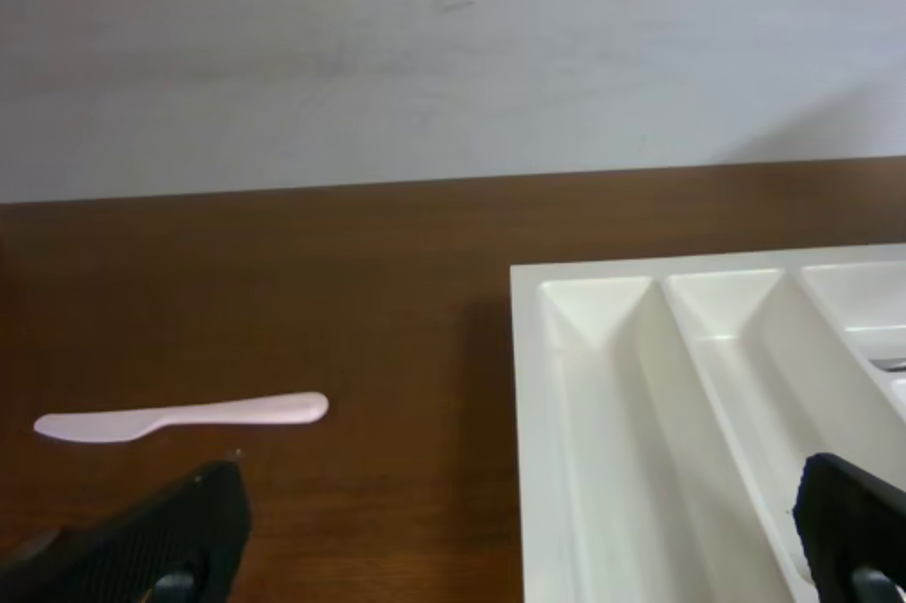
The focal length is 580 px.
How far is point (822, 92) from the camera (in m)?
0.59
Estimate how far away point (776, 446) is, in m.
0.31
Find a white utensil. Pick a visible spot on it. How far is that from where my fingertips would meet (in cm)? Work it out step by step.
Where the fingertips would meet: pixel (521, 488), depth ≈ 9.5 cm
White utensil: pixel (299, 407), depth ≈ 34.1 cm
Forward = object depth − fingertip depth = 34.1 − 9.5 = 24.6 cm
Right of the fingertips ≈ -13.3 cm
Down from the fingertips ≈ 3.9 cm
Distance = √(forward² + right² + down²) = √(24.6² + (-13.3)² + 3.9²) = 28.2 cm
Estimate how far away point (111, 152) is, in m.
0.58
